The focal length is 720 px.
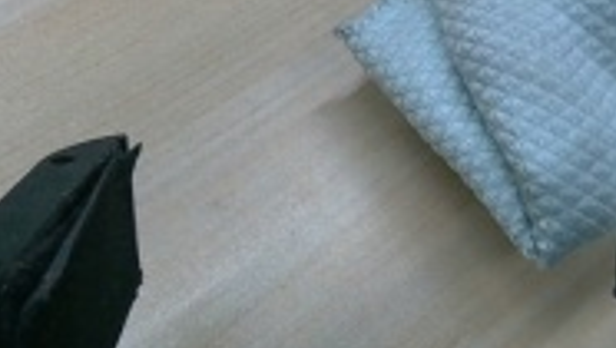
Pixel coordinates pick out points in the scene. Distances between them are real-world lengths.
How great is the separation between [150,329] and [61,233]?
2.24 inches

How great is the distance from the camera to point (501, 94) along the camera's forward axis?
0.11 meters

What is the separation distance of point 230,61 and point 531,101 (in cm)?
6.7

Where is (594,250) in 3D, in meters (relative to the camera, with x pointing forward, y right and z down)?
(0.136, 0.054, 0.014)

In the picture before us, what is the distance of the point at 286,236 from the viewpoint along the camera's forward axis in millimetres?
135

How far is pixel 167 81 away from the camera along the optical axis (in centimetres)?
14.9

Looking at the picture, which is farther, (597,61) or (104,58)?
(104,58)

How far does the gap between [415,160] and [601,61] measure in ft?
0.14

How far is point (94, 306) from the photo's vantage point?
8.1 cm

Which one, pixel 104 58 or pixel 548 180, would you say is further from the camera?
pixel 104 58

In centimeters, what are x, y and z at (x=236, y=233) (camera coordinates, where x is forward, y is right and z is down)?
(13.5, -1.3, 1.1)

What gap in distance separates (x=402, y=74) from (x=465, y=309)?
4.4 centimetres

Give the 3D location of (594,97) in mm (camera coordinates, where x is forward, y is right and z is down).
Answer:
(113, 46, -12)

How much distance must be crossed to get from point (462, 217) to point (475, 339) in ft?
0.08

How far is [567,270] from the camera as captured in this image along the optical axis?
0.439 feet

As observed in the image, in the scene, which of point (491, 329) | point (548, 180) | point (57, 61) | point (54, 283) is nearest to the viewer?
point (54, 283)

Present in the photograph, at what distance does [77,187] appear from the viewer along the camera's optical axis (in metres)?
0.08

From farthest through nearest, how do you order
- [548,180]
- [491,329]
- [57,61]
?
[57,61], [491,329], [548,180]

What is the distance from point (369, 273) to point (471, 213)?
24 millimetres

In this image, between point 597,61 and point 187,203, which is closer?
point 597,61

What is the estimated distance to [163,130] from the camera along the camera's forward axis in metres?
0.14

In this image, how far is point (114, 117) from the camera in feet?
0.48

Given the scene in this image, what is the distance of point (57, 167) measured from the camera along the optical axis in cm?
8.4
